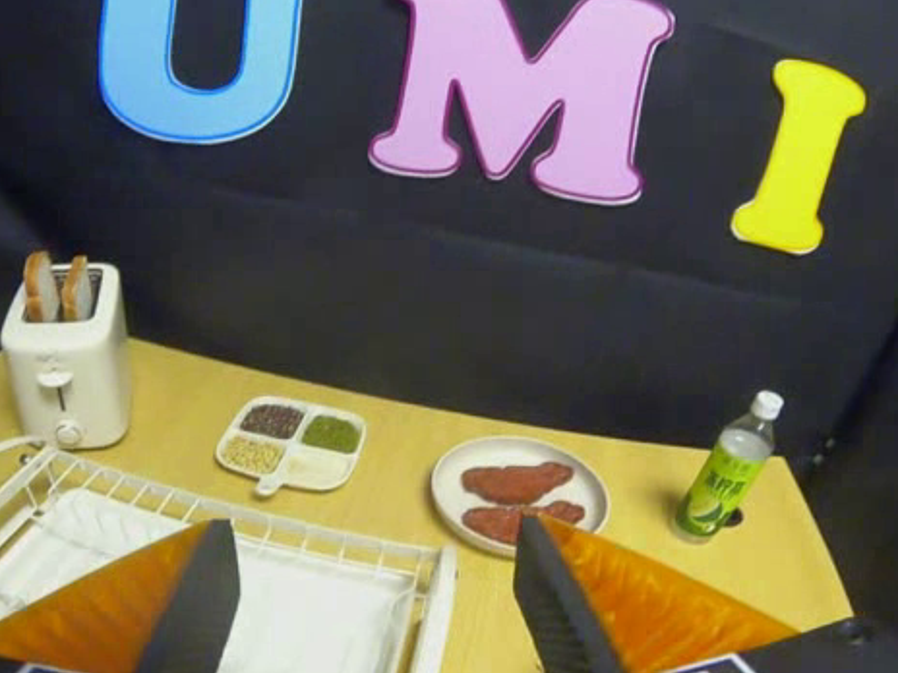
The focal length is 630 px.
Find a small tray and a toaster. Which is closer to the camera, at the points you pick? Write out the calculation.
Small tray: at (285, 432), depth ≈ 71.1 cm
Toaster: at (62, 354), depth ≈ 55.8 cm
Comparison: 55.8 < 71.1
Closer: toaster
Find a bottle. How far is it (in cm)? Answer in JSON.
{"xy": [742, 451], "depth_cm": 53.6}
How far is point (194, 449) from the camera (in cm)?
66.6
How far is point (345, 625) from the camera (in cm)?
44.9
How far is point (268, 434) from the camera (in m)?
0.70
